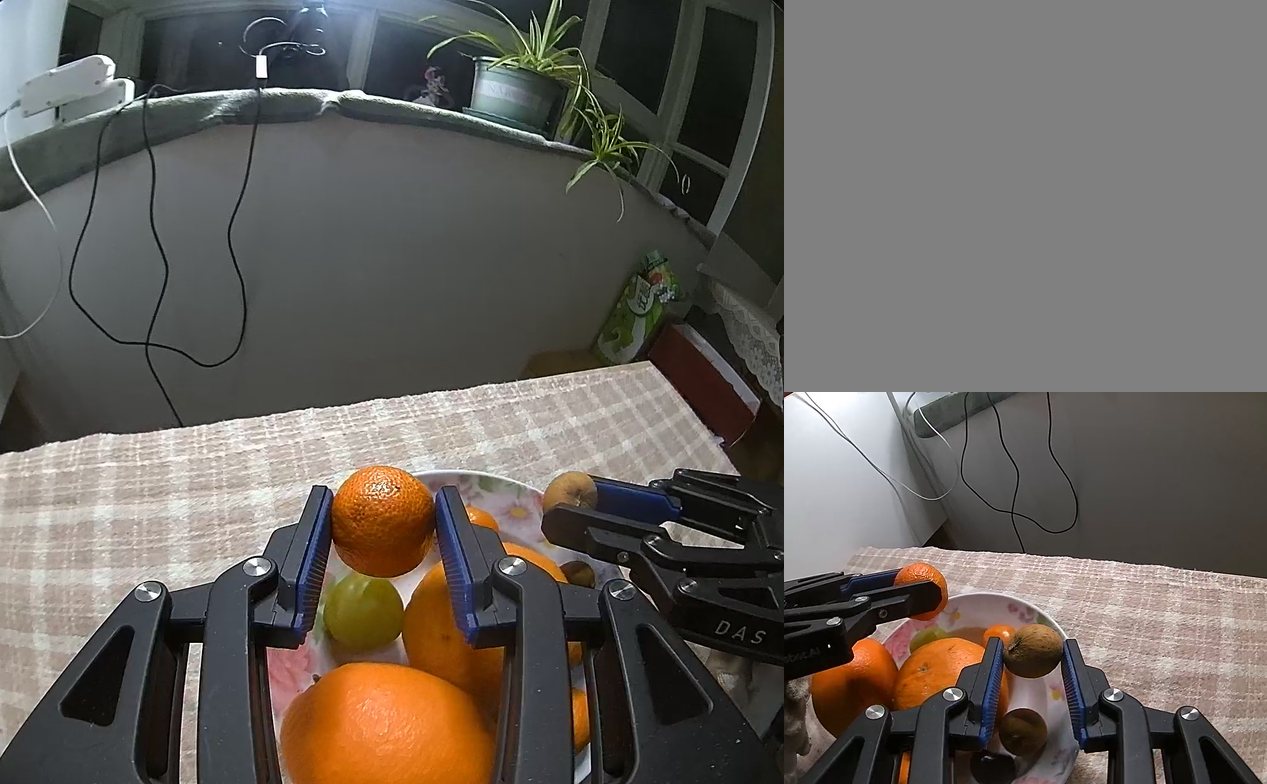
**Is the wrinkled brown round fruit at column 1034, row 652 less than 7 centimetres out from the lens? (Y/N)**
N.

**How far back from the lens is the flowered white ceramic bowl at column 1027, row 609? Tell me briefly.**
17.6 centimetres, roughly.

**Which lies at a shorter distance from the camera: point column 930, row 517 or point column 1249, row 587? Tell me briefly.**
Point column 1249, row 587 is the nearer one.

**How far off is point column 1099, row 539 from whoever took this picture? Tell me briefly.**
Point column 1099, row 539 sits about 54.8 centimetres away.

